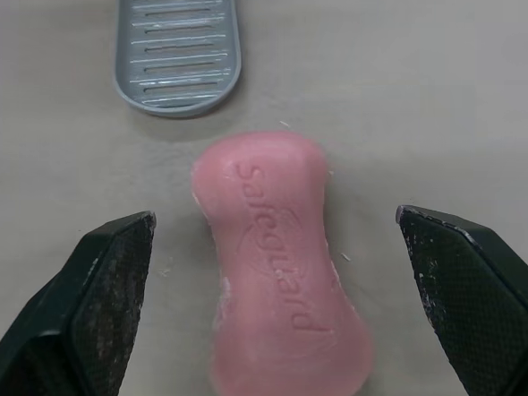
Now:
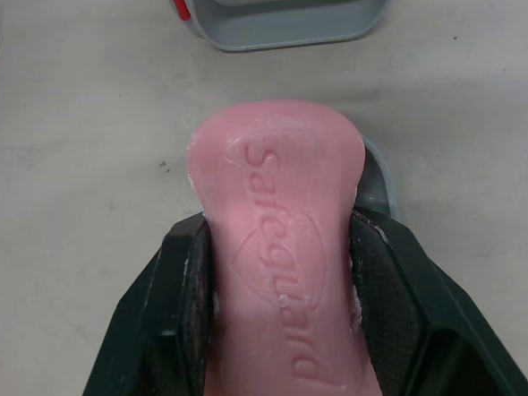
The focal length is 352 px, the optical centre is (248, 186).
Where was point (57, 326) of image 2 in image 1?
[13, 64]
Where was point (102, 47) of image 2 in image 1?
out of view
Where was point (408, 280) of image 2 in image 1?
on the gripper
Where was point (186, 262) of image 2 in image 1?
on the gripper
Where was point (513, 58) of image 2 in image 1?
out of view
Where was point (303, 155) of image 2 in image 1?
moved
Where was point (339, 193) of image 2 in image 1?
moved
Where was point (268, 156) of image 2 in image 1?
moved
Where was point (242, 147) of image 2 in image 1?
moved
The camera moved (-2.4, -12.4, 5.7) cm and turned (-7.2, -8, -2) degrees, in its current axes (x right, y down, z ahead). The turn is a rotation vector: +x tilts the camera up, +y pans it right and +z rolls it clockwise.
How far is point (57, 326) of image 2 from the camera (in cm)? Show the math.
Match in image 1: (13, 64)
Lens distortion: small
With the camera's turn undone = (13, 64) rotated by (7.2, 8, 2) degrees = (73, 17)
Parallax in y = 17 − 326 = -309 px
Pixels from centre = 17 − 186 = -169 px
Depth = (focal length × move down − pixels from centre × move ahead) / parallax = (352 × (-12.4) − (-169) × 5.7) / (-309) = (-4364.8 − (-963.3)) / (-309) = -3401.5 / (-309) = 11.0 cm
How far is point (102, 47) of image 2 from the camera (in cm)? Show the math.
Match in image 1: out of view, so can't triangulate
Depth ≈ 13.7 cm
